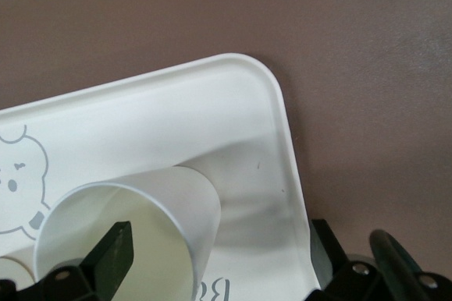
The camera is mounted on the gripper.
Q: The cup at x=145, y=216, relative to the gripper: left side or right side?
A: left
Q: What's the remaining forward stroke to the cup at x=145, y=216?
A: ~0.041 meters
